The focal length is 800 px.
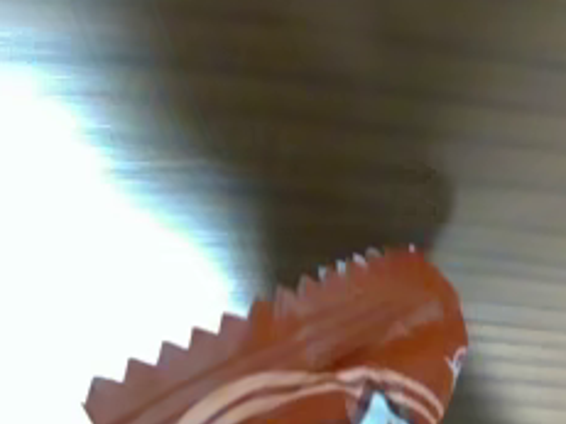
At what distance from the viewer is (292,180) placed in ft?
0.356

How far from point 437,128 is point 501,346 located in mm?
37

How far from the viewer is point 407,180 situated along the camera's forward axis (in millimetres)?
109

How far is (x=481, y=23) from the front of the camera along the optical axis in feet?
0.328

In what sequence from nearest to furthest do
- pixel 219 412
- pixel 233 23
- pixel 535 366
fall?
pixel 219 412
pixel 233 23
pixel 535 366

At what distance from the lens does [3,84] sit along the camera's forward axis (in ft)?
0.336

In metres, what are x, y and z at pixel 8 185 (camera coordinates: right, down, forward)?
(-0.037, -0.003, 0.108)

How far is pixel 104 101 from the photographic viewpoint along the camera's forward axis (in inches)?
4.08

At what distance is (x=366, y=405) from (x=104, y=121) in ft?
0.168

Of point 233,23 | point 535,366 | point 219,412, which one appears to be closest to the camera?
point 219,412

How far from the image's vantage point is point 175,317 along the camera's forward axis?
117 mm

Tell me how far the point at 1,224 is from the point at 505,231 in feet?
0.231

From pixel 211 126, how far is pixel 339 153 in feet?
0.056

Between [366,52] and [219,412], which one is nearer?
[219,412]

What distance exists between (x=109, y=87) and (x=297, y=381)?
0.047 meters

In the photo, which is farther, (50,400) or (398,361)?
(50,400)

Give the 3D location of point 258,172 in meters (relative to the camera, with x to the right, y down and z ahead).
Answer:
(-0.003, -0.005, 0.108)

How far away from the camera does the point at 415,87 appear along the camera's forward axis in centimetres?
10.3

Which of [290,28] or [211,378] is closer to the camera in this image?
[211,378]

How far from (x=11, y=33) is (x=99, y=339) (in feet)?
0.149

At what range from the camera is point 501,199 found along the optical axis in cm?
11.0

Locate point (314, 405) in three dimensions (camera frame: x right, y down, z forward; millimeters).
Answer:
(3, 19, 77)

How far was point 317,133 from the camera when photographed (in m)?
0.106
